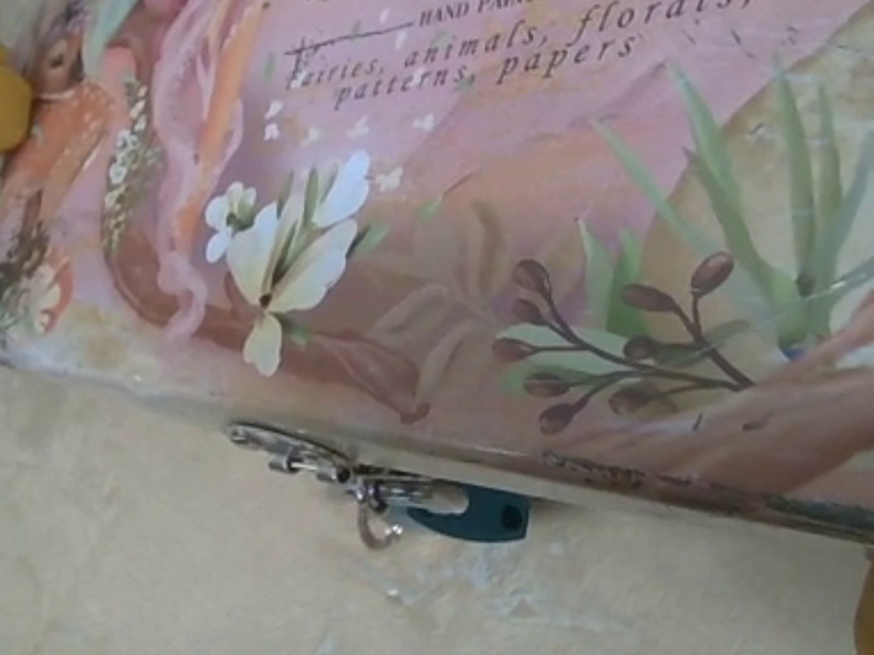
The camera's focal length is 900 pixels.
Moving straight along its axis, the tool tip reaches the level of the tiny blue-bodied padlock at 474,514 after 61 mm.
The side-to-side move that centers the gripper on the tiny blue-bodied padlock at 474,514 is 12 mm right.
